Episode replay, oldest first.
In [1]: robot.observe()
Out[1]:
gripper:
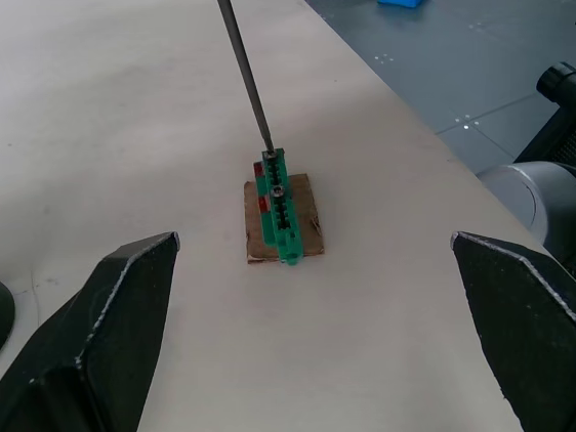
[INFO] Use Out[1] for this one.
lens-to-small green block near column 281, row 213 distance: 14.4cm
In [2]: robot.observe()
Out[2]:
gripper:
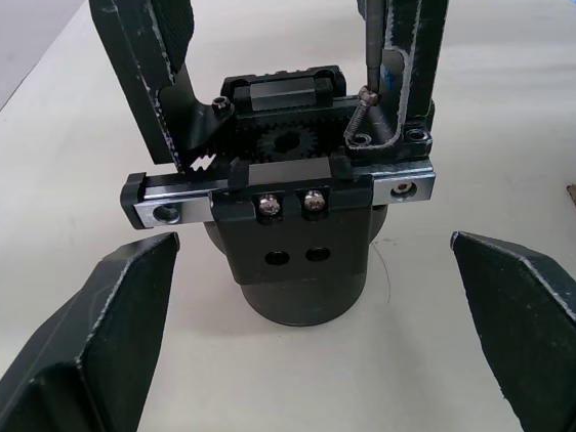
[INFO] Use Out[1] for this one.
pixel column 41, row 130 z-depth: 21.6cm
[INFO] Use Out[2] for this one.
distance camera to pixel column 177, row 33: 7.9cm
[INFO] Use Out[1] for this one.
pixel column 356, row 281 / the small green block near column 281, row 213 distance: 3.5cm
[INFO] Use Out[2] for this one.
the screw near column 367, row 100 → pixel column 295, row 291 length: 5.6cm
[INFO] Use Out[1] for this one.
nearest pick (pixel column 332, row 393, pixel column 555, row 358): Pixel column 555, row 358
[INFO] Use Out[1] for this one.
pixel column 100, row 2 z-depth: 32.0cm
